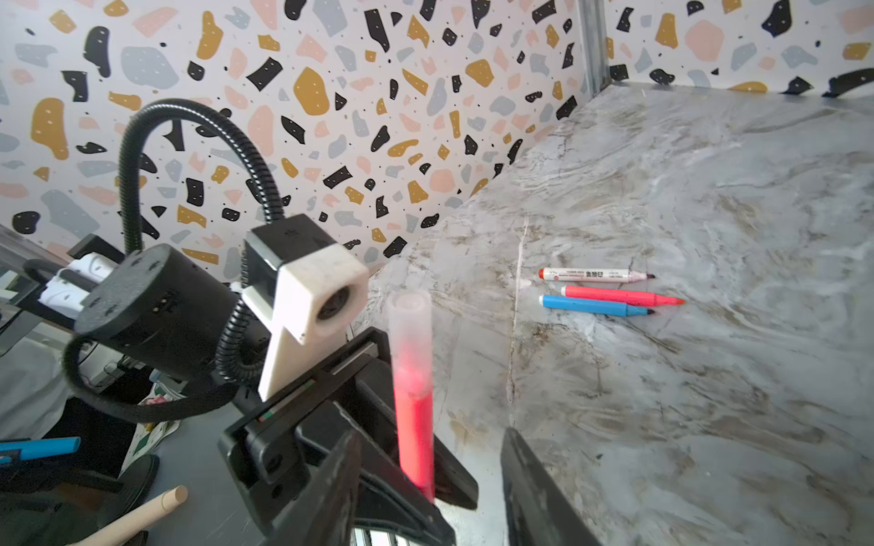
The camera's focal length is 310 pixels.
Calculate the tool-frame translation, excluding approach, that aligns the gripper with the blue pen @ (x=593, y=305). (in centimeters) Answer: 19.7cm to the right; 11.1cm down
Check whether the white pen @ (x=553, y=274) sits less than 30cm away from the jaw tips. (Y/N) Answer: N
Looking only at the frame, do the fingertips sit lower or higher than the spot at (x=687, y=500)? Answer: higher
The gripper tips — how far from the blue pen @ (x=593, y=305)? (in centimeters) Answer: 33.1cm
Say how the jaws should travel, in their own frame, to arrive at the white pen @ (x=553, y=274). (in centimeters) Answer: 17.1cm to the right; 10.4cm down; 30.4cm forward
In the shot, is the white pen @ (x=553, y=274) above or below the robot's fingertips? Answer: above
